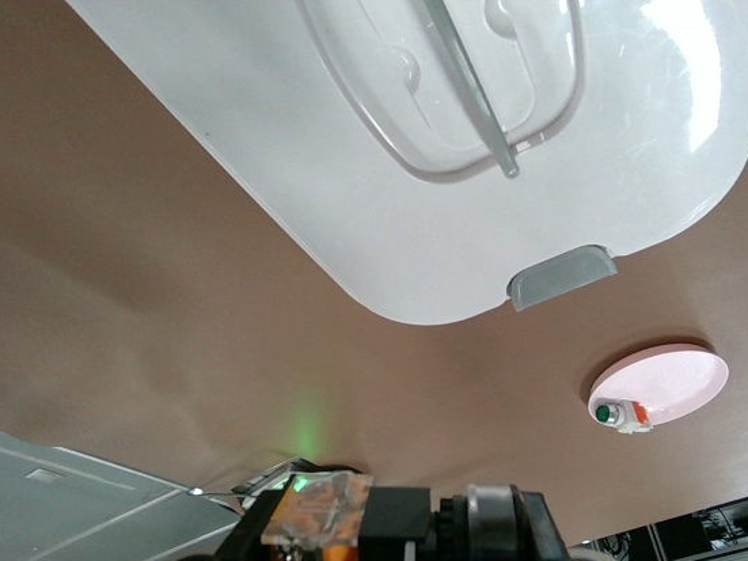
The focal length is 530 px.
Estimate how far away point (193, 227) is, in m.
0.446
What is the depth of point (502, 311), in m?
0.568
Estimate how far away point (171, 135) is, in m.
0.382
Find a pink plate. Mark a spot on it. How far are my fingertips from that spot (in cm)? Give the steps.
Where the fingertips would meet: at (401, 530), depth ~ 16.4 cm
Pink plate: at (672, 379), depth ~ 69.1 cm
Ahead = object depth - fingertip depth = 69.1 - 16.4 = 52.7 cm
Right of the fingertips ~ 32.4 cm
Down from the fingertips ~ 0.1 cm
Distance = sqrt(ahead**2 + right**2 + down**2) = sqrt(52.7**2 + 32.4**2 + 0.1**2) = 61.9 cm
